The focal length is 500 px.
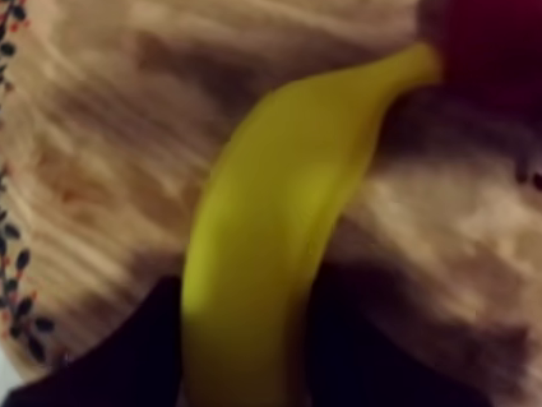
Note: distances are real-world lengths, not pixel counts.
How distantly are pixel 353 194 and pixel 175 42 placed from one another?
2.75 inches

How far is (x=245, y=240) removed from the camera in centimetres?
11.6

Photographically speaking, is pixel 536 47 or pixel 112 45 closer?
pixel 536 47

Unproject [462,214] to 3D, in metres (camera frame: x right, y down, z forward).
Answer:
(0.054, 0.003, 0.132)

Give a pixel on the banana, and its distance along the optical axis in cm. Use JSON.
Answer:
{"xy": [295, 175], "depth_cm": 11.8}

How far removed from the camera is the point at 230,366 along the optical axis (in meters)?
0.114

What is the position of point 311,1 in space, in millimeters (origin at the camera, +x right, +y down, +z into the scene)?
(12, -59, 136)

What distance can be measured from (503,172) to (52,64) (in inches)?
5.62

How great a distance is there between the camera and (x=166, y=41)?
143 mm

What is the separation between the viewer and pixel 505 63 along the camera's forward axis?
0.323ft

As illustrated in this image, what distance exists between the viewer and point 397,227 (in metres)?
0.136

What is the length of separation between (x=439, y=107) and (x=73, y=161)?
112mm

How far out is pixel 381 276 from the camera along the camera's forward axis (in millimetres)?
137

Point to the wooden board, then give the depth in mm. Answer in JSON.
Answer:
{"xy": [78, 124], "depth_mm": 147}

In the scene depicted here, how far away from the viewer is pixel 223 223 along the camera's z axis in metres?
0.117

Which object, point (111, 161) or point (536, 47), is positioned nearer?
point (536, 47)

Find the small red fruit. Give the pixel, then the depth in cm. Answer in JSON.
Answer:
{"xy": [531, 28], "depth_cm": 9.1}

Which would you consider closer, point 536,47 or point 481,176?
point 536,47

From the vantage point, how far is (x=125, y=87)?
14.6 cm

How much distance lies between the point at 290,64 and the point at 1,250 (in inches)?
4.39
